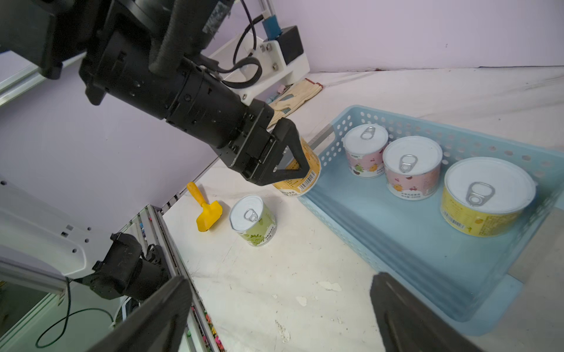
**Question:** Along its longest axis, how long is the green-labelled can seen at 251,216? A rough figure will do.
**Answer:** 9 centimeters

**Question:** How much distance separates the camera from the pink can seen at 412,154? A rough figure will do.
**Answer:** 30 centimeters

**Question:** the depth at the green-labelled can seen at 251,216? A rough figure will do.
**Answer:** 36 centimeters

